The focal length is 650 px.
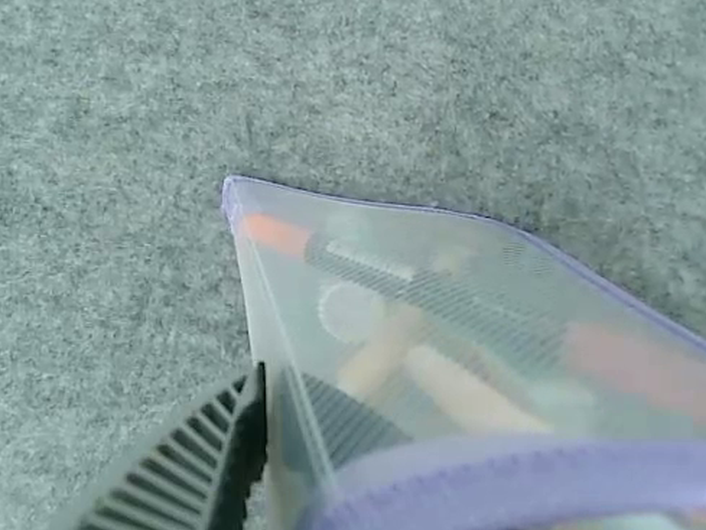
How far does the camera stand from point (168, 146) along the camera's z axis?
272mm

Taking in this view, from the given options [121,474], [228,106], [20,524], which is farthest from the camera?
[228,106]

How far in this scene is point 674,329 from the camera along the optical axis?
293 millimetres

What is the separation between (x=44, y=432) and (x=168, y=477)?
174 mm

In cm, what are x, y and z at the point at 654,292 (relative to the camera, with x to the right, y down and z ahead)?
(13.3, 1.2, 29.6)

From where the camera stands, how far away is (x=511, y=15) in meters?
0.311

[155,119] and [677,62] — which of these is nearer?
[155,119]

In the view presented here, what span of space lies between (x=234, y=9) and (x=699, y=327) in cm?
24.8

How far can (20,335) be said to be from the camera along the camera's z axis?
0.816 ft

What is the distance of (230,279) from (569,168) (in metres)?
0.160

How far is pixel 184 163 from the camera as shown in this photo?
27.2cm

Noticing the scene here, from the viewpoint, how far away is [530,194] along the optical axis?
0.969ft

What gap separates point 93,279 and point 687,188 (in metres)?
0.266

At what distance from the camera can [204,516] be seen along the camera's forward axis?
3.56 inches

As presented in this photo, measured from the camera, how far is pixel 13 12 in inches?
10.71

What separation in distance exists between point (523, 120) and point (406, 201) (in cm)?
6.8

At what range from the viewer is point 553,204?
0.296m

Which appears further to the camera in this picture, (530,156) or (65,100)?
(530,156)

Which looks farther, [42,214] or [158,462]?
[42,214]

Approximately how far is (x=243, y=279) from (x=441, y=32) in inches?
5.81

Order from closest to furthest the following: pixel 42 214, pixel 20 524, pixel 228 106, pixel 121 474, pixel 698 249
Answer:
pixel 121 474 → pixel 20 524 → pixel 42 214 → pixel 228 106 → pixel 698 249

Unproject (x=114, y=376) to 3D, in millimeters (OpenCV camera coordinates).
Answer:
(-94, 44, 252)

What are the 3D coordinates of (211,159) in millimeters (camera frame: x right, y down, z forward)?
(-60, -45, 274)
